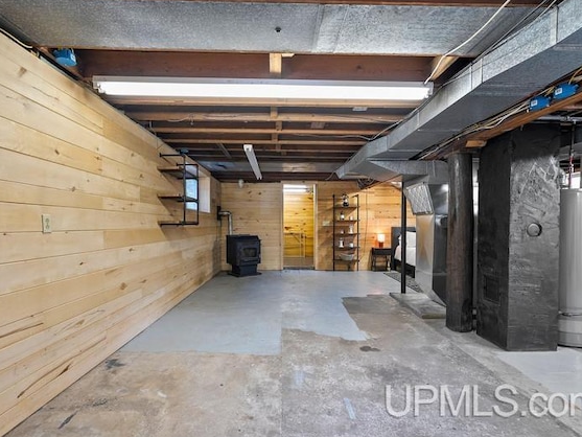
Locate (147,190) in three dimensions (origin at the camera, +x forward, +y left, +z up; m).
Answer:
(3.03, 1.53, 0.30)

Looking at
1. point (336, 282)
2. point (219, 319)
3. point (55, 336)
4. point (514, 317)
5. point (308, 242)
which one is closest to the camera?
point (55, 336)

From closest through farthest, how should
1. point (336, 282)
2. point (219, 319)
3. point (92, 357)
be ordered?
point (92, 357) < point (219, 319) < point (336, 282)

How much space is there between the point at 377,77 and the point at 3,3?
2127 millimetres

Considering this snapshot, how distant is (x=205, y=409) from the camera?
1722 mm

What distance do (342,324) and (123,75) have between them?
10.0 ft

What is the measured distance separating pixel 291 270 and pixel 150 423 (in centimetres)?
545

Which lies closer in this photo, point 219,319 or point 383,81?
point 383,81

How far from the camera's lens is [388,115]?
9.32ft

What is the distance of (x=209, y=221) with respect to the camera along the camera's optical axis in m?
5.74

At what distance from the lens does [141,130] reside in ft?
9.82

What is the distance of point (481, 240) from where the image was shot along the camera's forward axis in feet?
9.79

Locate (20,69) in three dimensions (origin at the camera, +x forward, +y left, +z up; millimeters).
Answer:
(1583, 1528, 840)

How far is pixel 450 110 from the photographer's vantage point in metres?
2.14

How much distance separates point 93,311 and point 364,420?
2.04 meters

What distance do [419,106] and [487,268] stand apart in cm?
170

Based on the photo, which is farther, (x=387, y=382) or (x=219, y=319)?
(x=219, y=319)

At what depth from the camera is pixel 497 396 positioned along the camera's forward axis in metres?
1.92

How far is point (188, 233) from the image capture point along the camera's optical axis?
4311 mm

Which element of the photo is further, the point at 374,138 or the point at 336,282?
the point at 336,282

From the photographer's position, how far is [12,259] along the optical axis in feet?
4.95

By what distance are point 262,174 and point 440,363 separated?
15.4 feet

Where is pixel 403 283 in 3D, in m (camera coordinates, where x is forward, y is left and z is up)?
(4.62, -1.78, -1.03)
